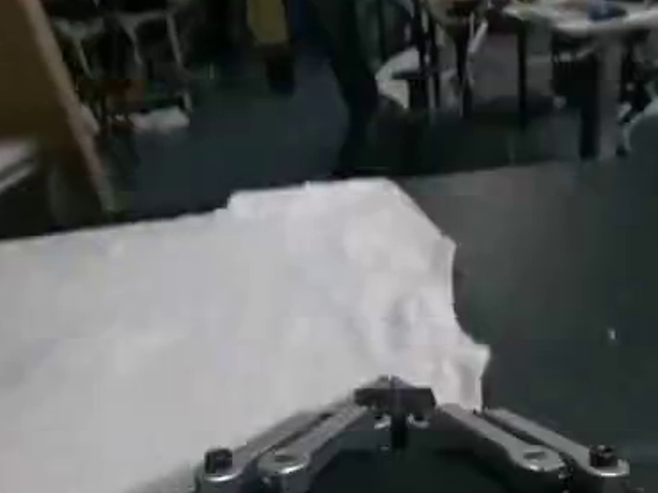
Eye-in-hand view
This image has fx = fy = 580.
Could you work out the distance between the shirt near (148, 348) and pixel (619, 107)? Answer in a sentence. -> I'd say 166.6 centimeters.
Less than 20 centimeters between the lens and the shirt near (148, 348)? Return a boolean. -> False
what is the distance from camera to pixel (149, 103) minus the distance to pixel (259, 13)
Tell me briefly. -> Looks like -170.5 centimeters.
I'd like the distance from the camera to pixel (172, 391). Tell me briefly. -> 40.1 centimeters, roughly.
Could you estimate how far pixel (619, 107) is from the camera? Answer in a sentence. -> I'd estimate 168.2 centimeters.
